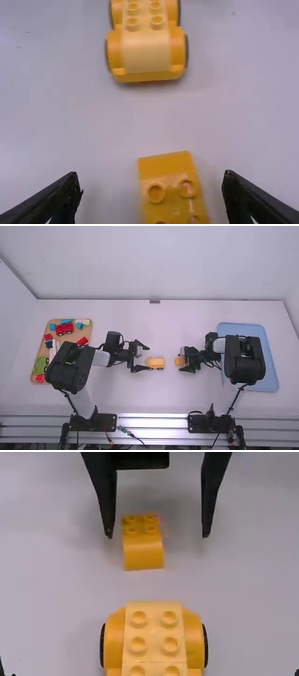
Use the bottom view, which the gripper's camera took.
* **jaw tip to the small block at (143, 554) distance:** 15.1 centimetres
